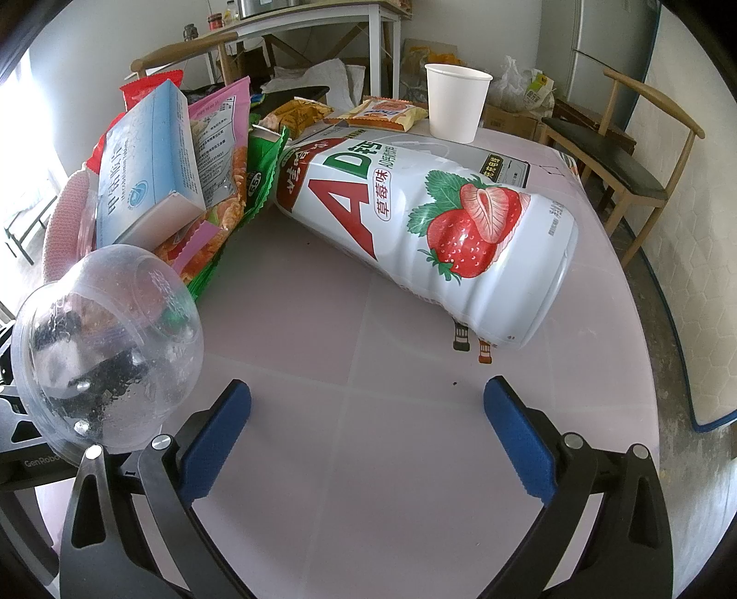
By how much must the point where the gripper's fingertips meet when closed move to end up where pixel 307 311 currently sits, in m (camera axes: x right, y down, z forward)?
(-0.031, -0.033, 0.012)

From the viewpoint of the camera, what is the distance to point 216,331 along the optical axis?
0.136 meters

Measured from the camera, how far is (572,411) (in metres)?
0.102

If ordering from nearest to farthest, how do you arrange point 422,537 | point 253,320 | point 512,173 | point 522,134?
point 422,537
point 253,320
point 512,173
point 522,134

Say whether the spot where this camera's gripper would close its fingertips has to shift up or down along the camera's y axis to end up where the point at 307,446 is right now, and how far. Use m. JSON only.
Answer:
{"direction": "down", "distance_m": 0.021}

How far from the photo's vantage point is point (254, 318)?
5.49 inches

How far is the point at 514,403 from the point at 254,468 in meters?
0.103

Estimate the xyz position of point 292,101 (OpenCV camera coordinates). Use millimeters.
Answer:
(-91, -253, 275)

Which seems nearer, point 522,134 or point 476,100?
point 476,100

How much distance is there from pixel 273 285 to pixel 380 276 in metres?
0.059

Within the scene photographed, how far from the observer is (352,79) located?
3.774ft

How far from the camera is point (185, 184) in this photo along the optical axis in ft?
0.385

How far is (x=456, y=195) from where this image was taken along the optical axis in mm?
92

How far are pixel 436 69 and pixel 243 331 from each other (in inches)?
11.27

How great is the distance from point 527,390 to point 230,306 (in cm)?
15.9

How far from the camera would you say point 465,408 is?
110 millimetres

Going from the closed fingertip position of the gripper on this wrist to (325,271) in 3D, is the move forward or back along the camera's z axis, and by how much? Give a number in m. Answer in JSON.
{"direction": "forward", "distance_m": 0.026}

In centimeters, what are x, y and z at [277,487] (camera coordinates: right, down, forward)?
(-3.5, 7.3, 9.3)

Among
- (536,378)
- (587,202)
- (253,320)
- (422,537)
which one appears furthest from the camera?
(587,202)

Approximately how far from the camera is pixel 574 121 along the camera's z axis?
737 mm

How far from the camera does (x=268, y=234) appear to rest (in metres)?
0.177

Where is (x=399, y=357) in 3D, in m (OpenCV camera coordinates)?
(0.015, 0.023, 0.125)

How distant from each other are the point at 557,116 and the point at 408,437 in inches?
56.78

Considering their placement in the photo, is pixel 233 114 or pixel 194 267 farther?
pixel 233 114

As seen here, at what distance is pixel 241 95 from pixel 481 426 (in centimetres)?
27.0

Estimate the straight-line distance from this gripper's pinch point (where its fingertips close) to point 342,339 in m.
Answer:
0.024
